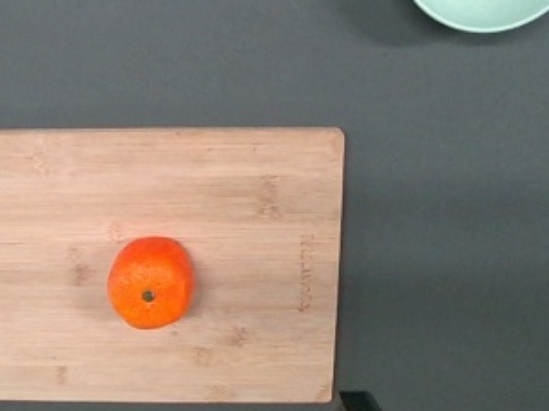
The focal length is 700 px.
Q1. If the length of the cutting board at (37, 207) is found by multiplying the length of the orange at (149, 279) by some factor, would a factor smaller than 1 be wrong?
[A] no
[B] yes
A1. B

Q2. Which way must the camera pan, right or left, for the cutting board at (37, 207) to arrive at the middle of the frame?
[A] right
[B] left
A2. B

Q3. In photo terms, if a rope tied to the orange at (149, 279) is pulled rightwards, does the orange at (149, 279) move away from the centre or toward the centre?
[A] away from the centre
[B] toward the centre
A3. B

